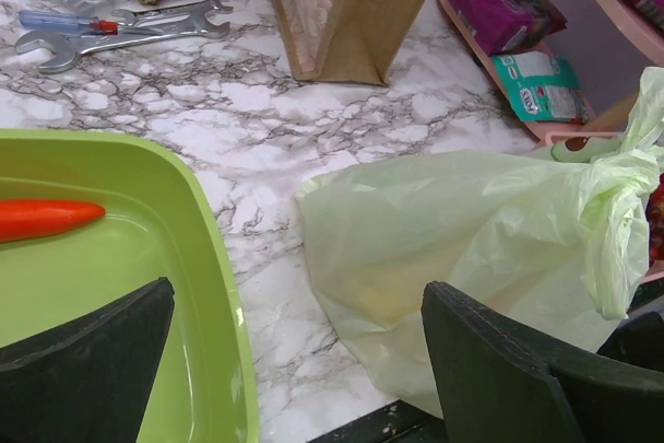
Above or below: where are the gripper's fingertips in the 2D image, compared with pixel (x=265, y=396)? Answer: Above
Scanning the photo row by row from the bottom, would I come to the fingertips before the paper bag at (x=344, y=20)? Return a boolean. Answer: True
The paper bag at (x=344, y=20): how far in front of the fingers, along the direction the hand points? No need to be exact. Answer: 43 centimetres
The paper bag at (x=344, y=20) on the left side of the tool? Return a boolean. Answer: False
